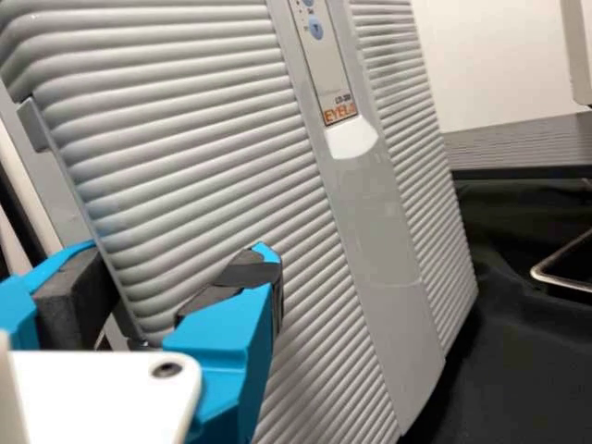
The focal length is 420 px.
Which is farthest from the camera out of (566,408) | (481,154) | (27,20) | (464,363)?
(481,154)

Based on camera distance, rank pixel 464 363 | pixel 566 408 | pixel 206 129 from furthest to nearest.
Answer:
pixel 464 363 → pixel 566 408 → pixel 206 129

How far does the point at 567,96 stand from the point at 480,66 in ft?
0.509

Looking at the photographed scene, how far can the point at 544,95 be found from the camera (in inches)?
26.89

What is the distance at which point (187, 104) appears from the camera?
0.464ft

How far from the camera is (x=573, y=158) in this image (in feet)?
1.228

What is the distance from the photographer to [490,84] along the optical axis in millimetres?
746

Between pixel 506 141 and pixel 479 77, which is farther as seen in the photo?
pixel 479 77

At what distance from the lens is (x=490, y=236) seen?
0.625 m

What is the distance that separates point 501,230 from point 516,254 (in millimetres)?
110

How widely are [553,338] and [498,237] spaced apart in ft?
0.832

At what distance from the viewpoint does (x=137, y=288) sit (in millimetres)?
126

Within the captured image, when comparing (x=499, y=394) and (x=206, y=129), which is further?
(x=499, y=394)

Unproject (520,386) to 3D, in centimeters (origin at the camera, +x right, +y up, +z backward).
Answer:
(18.9, -13.8, -34.6)

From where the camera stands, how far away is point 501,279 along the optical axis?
453mm

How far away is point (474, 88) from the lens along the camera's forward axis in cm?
77.3

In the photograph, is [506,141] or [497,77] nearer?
[506,141]

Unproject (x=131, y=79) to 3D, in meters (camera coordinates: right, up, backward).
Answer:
(-0.050, 0.044, -0.129)

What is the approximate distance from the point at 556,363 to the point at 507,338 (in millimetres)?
52

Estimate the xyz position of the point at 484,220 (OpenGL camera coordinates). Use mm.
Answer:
(315, -2, -687)

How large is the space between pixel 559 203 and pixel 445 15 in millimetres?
388

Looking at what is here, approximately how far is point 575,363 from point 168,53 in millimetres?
390

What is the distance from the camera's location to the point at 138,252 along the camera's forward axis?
0.412 feet
